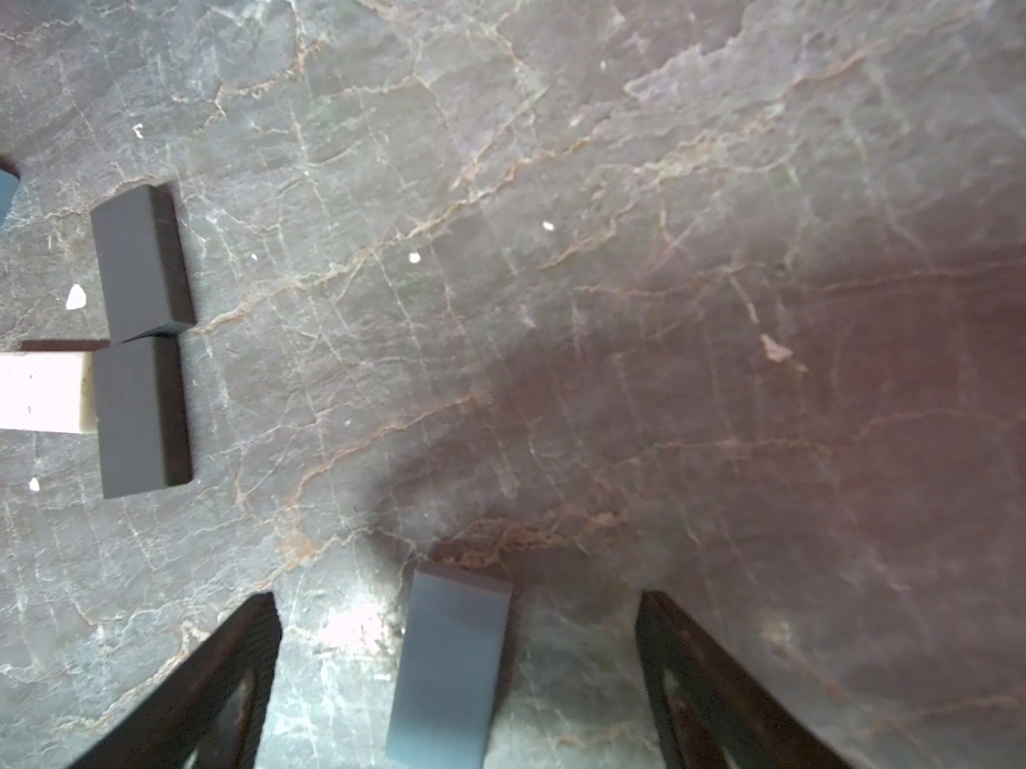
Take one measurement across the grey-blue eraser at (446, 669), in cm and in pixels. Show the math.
Real span ≈ 2.4 cm
Edges: (400, 662), (497, 678)
Span in the image = sqrt((497 - 400)^2 + (678 - 662)^2) = 98 px
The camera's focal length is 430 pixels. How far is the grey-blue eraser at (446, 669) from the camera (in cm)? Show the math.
Depth = focal length * real span / span in the image = 430 * 2.4 / 98 = 10.5 cm
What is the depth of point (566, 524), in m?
0.11
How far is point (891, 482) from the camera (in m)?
0.10
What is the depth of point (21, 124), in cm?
16.5
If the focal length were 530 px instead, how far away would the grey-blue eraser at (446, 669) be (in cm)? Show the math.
Depth = focal length * real span / span in the image = 530 * 2.4 / 98 = 13.0 cm
